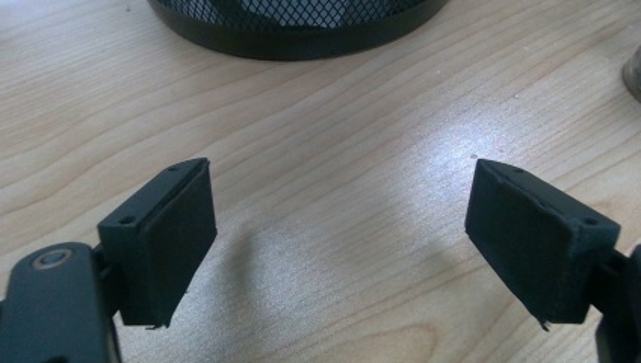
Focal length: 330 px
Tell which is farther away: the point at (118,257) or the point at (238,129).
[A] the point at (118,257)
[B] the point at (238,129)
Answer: B
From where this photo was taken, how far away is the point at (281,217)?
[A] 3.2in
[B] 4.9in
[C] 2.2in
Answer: B
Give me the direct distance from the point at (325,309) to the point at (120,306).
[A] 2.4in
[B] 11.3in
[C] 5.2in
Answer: A
